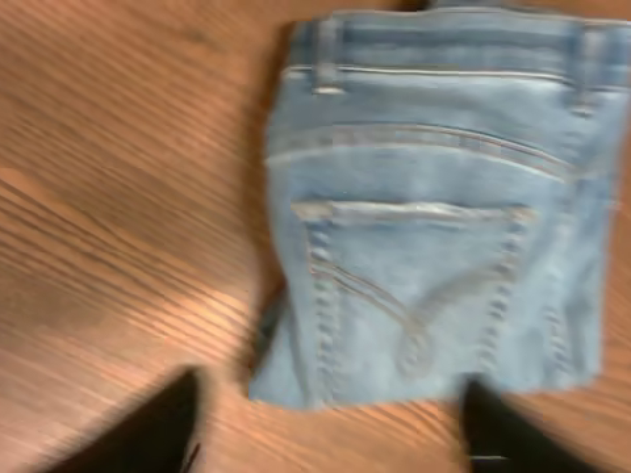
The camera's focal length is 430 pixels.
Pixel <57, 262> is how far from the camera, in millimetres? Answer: 243 mm.
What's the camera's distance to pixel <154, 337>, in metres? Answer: 0.259 m.
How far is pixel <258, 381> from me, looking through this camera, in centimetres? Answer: 25.8 cm.
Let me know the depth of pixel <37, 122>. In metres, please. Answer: 0.235 m.
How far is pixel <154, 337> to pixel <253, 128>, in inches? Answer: 5.5 in.
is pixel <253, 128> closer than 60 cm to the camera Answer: Yes.
